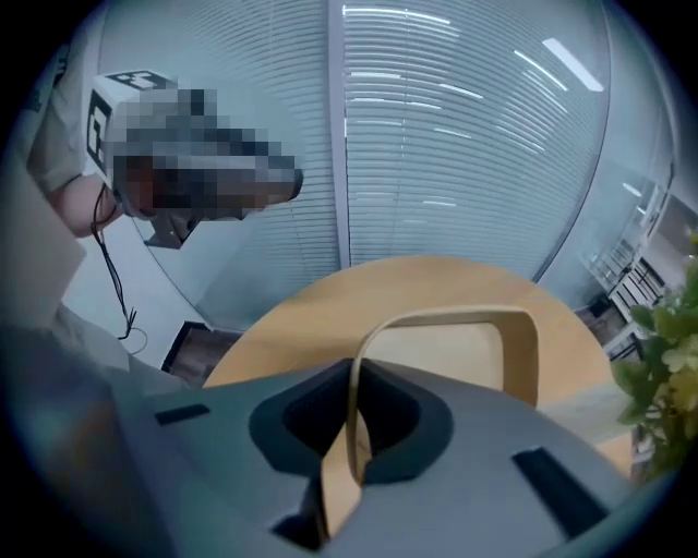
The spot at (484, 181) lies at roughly 372 mm from the camera.
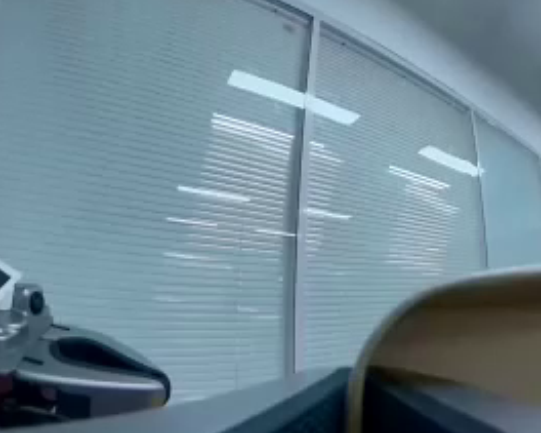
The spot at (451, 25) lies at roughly 1721 mm from the camera.
